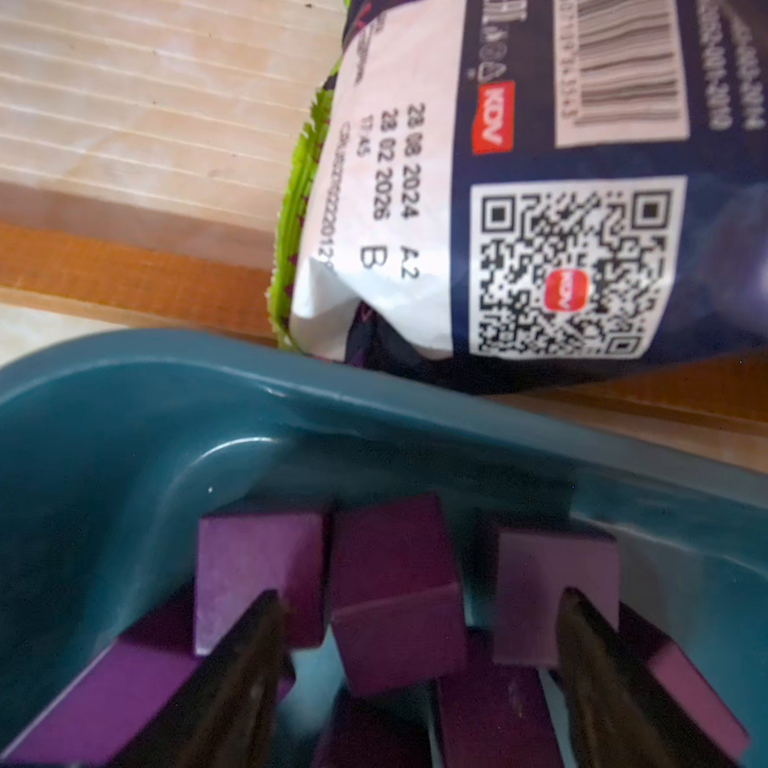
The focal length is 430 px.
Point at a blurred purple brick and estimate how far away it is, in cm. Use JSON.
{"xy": [397, 584], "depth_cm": 9.0}
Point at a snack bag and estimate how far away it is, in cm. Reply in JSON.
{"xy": [595, 199], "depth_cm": 6.9}
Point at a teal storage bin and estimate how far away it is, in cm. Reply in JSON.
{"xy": [64, 432], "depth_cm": 8.0}
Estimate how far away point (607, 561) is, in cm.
10.5
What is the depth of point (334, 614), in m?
0.087
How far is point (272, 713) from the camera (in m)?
0.081
